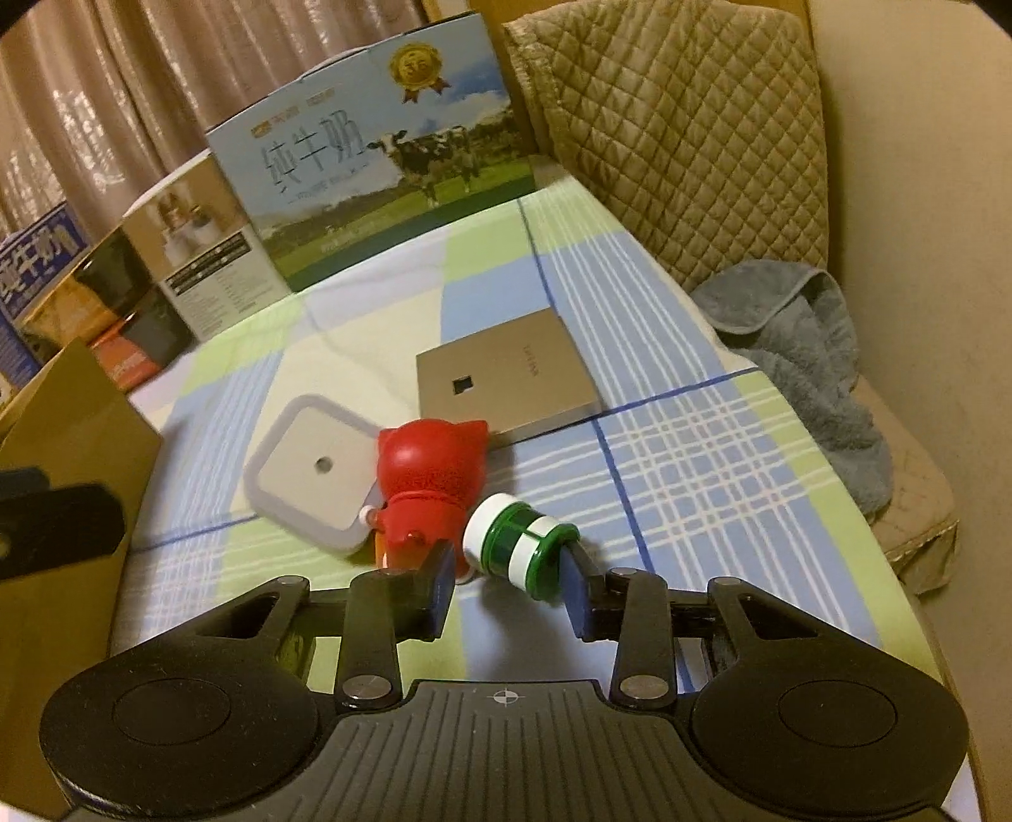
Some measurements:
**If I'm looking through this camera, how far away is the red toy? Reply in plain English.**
The range from the camera to the red toy is 7.3 in.

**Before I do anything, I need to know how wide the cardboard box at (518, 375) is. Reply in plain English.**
The cardboard box at (518, 375) is approximately 3.5 in in width.

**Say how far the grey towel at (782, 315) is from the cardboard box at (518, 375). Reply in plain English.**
A straight line from the grey towel at (782, 315) to the cardboard box at (518, 375) would be 18.1 in long.

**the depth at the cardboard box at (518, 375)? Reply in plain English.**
From the viewpoint of this photo, the cardboard box at (518, 375) is 9.7 in away.

